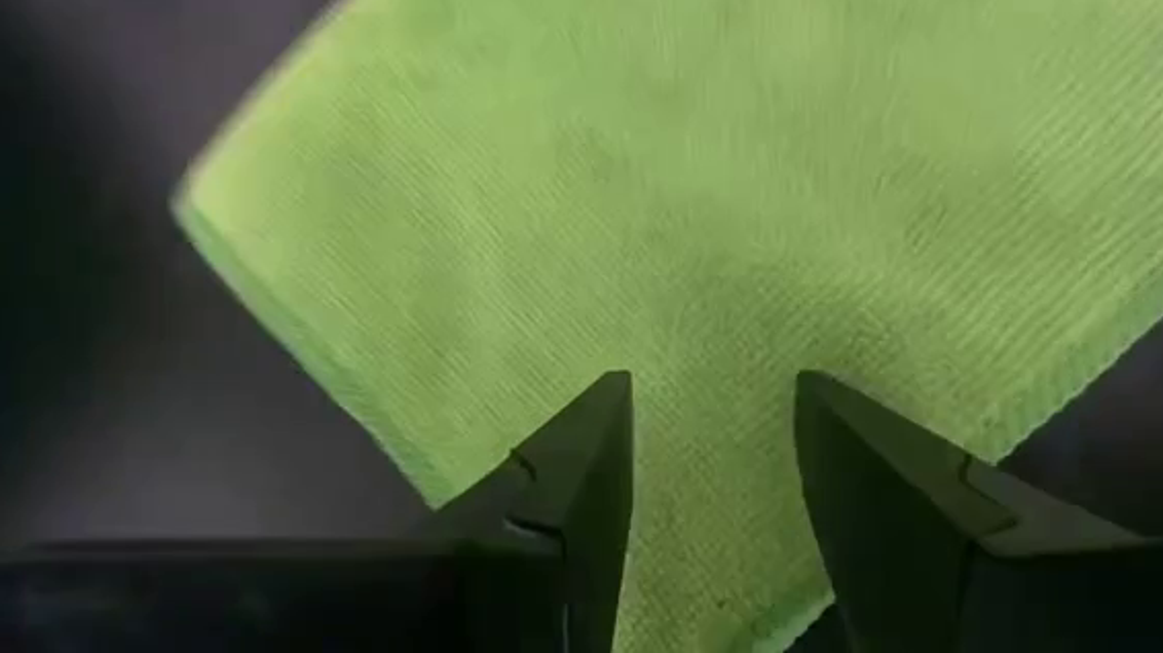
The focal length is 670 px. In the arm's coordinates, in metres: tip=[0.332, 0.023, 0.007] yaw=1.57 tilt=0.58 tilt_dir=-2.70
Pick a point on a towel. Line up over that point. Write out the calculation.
Towel: at (775, 181)
Where the gripper would land: (740, 397)
Gap right in the picture ≈ 0.009 m
Gap up in the picture ≈ 0.045 m
Picture right, in the arm's axes = (cos(yaw), sin(yaw)) = (cos(1.57), sin(1.57)) = (0.001, 1.000)
Picture up, in the arm's axes = (-sin(yaw), cos(yaw)) = (-1.000, 0.001)
Move = gap right × picture right + gap up × picture up = 0.009 × (0.001, 1.000) + 0.045 × (-1.000, 0.001) = (-0.045, 0.009) m
Target = tip + move = (0.332, 0.023) + (-0.045, 0.009) = (0.287, 0.032) m
Distance to move = √((-0.045)² + 0.009²) = 0.046 m
Lined up already (within 0.02 m)? 0.046 ≥ 0.02, so no
